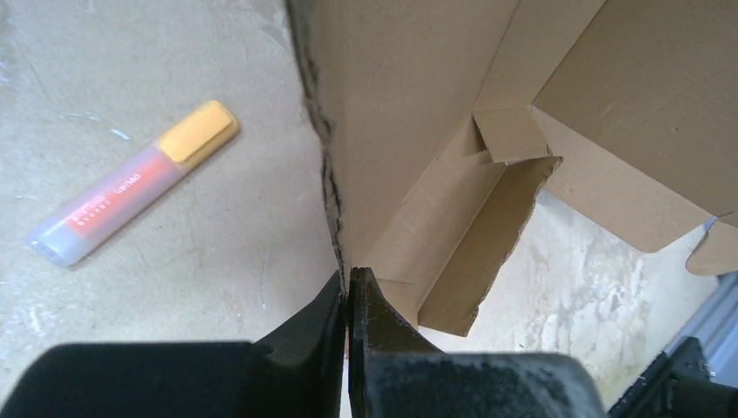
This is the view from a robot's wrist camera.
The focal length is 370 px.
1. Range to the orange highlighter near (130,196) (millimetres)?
about 193mm
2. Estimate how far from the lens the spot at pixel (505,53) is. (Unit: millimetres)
about 287mm
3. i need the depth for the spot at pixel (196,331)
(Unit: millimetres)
about 213mm
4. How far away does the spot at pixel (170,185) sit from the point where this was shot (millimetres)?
about 208mm
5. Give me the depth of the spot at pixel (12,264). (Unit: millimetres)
about 177mm
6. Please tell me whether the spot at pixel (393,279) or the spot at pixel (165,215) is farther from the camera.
the spot at pixel (393,279)
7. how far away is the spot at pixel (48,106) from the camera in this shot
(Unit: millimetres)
about 190mm
